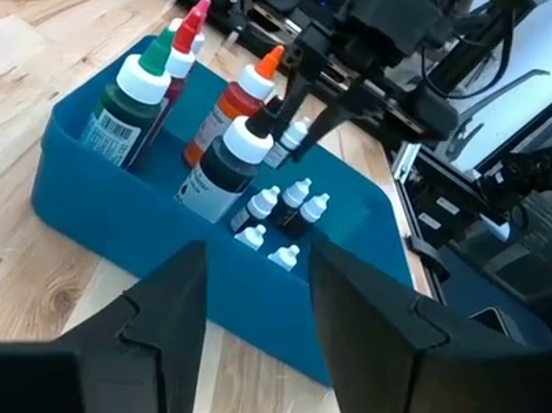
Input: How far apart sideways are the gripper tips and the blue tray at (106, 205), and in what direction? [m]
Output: The off-center distance of the blue tray at (106, 205) from the gripper centerline is 0.076 m left.
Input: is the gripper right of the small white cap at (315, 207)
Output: No
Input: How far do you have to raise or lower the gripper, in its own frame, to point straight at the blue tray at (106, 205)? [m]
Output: The TCP, moving up or down in the gripper's frame to center on the blue tray at (106, 205), needs to go 0.042 m down.
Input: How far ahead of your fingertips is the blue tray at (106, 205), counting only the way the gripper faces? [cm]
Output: Along the tool axis, the blue tray at (106, 205) sits beyond the tool tip by 13.6 cm.
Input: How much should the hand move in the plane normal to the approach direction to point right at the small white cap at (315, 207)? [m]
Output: To line the gripper up with the small white cap at (315, 207) in its own frame, it should move 0.069 m right and 0.095 m down.
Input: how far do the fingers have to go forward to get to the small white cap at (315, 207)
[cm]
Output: Depth-wise, along the approach, the small white cap at (315, 207) lies in front of the fingers by 25.7 cm.
